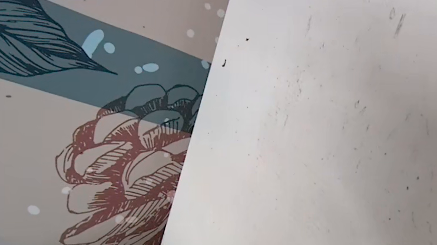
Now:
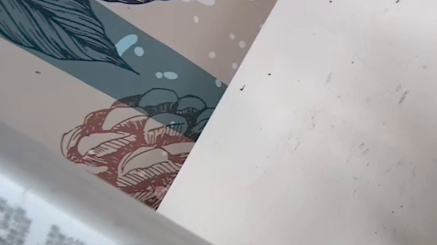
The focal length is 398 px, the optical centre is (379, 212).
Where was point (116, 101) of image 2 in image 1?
[101, 109]
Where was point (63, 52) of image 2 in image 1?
[28, 67]
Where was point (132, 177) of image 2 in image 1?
[139, 187]
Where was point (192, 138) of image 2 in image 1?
[189, 132]
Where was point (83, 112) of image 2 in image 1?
[70, 129]
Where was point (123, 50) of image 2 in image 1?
[92, 50]
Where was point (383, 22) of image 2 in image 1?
out of view
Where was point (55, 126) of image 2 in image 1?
[45, 150]
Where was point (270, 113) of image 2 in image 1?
[254, 86]
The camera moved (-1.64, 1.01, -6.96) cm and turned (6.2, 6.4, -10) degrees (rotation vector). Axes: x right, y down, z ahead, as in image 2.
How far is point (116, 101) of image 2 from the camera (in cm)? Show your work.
Match in image 1: (101, 109)
Lens distortion: small, but non-square pixels can throw off triangulation
Estimated depth ≈ 49.0 cm
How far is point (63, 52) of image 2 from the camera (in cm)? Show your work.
Match in image 1: (28, 67)
Lens distortion: small, but non-square pixels can throw off triangulation
Estimated depth ≈ 44.2 cm
